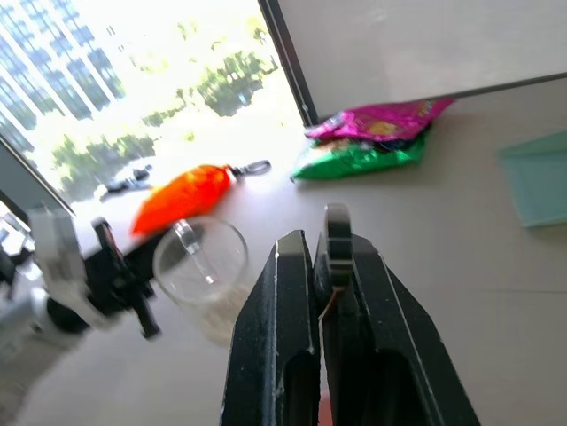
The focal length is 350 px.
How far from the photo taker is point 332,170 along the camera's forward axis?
53.9 cm

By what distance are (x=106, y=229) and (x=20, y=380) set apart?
145 millimetres

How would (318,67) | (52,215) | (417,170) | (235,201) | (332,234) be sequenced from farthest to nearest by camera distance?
(318,67), (235,201), (417,170), (52,215), (332,234)

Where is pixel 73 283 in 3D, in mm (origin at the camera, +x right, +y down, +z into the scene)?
(-157, 50, 267)

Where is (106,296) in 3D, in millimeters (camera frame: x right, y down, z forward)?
(-146, 66, 297)

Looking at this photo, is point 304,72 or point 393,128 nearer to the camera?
point 393,128

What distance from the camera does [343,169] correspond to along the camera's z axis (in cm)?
53.0

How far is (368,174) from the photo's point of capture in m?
0.516

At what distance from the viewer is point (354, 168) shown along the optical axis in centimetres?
52.0

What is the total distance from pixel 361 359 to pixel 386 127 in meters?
0.514

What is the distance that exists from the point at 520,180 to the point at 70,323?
48.0 centimetres

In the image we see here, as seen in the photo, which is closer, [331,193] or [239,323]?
[239,323]

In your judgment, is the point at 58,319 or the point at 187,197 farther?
the point at 187,197

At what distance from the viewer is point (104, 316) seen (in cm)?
30.4

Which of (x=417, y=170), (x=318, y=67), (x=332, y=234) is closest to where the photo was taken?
(x=332, y=234)

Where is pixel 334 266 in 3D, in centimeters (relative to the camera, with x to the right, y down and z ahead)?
(0.9, 0.9, 6.2)

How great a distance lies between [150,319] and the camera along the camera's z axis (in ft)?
1.013

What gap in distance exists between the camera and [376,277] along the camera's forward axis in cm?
7.2

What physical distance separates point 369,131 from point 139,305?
39.7cm

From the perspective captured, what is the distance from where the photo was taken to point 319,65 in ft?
2.540

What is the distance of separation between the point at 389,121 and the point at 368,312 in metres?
0.528

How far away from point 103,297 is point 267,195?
32.6 cm

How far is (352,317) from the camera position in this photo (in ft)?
0.212
